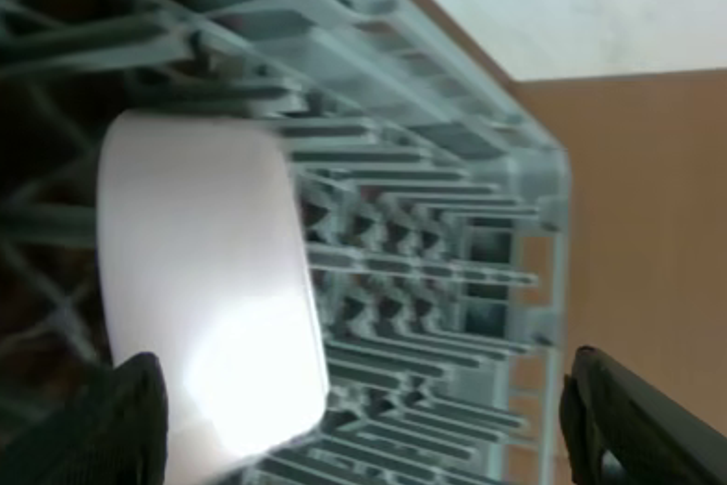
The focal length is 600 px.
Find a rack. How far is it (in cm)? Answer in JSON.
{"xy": [398, 56], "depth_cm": 29.9}
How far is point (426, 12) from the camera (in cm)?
50.7
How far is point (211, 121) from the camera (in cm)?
17.9
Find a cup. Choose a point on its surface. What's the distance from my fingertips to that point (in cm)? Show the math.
Where the fingertips would meet: pixel (353, 402), depth ≈ 9.5 cm
Cup: pixel (213, 278), depth ≈ 15.1 cm
Ahead = object depth − fingertip depth = 15.1 − 9.5 = 5.6 cm
Right of the fingertips ≈ -3.5 cm
Down from the fingertips ≈ -1.1 cm
Straight-line distance = √(ahead² + right² + down²) = √(5.6² + (-3.5)² + (-1.1)²) = 6.7 cm
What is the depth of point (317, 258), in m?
0.32
